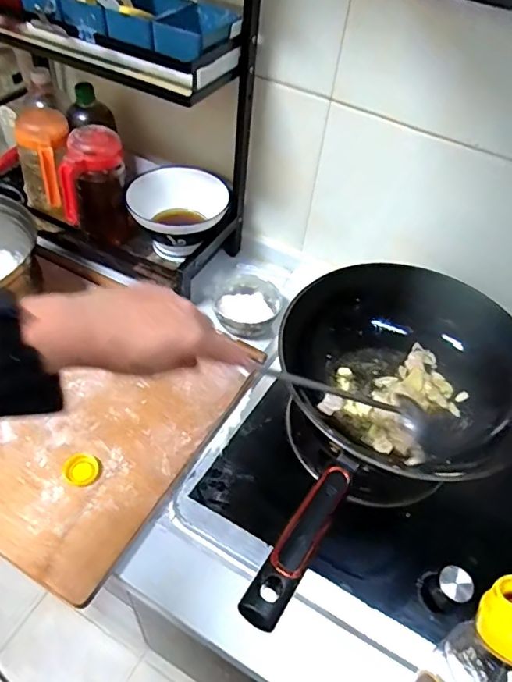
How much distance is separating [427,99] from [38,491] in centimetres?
76.8

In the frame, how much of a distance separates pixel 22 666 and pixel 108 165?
1.148 meters

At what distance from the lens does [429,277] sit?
71.7 cm

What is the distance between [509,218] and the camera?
0.846 metres

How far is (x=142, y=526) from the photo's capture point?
0.625m

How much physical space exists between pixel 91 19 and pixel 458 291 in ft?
1.958

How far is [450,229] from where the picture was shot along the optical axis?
89.2 cm

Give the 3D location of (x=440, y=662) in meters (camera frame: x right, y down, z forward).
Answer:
(0.195, 0.340, 0.536)

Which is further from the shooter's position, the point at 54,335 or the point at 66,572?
the point at 66,572

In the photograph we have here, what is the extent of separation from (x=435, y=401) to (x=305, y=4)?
553 mm

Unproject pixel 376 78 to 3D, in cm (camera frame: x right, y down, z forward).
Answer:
(17.2, -37.4, 72.4)

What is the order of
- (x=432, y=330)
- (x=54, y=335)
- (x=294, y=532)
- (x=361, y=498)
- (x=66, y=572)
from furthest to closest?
(x=432, y=330), (x=361, y=498), (x=66, y=572), (x=294, y=532), (x=54, y=335)

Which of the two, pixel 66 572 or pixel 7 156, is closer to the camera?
pixel 66 572

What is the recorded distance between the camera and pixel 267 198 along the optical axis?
925mm

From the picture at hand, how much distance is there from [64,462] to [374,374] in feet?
1.413

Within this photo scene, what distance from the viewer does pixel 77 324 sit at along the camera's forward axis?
35.6 centimetres

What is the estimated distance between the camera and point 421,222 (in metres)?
0.897

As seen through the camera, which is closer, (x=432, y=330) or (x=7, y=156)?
(x=432, y=330)

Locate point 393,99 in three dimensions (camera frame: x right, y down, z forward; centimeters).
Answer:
(20.3, -35.6, 75.0)

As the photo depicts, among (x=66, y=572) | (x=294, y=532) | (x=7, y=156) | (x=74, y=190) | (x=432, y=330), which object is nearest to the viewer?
(x=294, y=532)

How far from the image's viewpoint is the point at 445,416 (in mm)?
679

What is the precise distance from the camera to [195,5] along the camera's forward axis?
68.5cm

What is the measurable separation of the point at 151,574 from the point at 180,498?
9.4 centimetres
